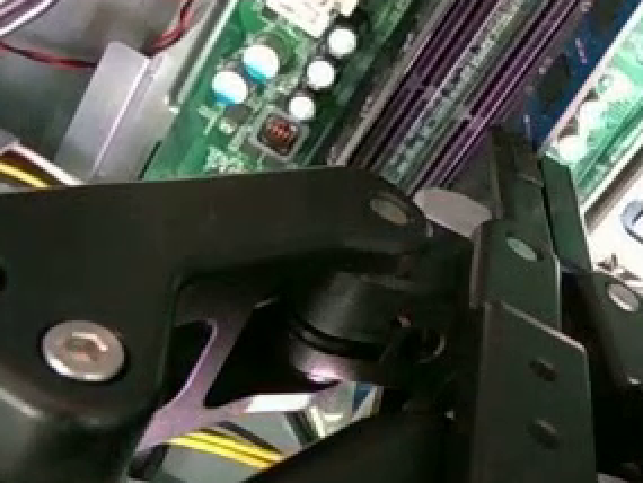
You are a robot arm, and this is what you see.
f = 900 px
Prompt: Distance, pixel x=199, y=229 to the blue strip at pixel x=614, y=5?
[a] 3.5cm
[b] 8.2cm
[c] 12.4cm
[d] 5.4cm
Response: c

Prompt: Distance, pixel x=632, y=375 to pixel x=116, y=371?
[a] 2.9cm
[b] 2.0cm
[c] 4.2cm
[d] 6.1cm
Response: d

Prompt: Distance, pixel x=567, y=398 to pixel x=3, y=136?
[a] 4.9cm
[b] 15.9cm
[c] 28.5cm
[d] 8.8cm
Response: b

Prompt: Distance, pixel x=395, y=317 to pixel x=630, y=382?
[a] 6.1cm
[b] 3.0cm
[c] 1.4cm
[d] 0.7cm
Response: b

